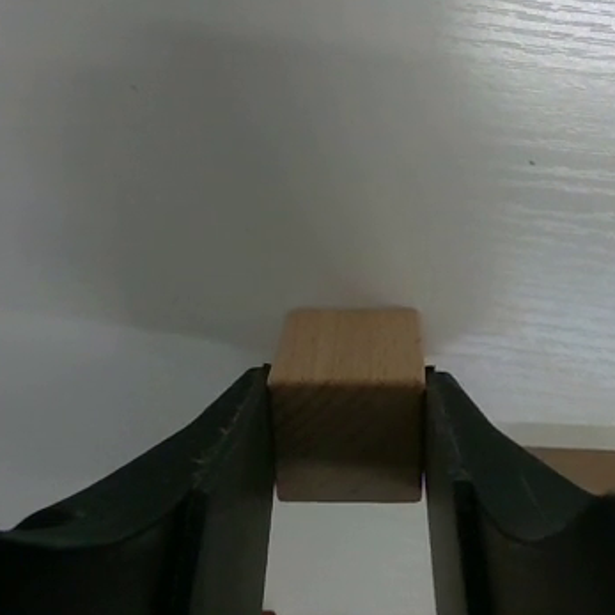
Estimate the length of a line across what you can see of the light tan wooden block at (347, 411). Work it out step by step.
Real size ≈ 3.9 cm
Opposite edges: (347, 311), (347, 500)
Apparent size = 500 − 311 = 189 px
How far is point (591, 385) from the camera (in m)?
0.162
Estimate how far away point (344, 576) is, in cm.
19.1
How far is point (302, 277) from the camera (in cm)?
15.1
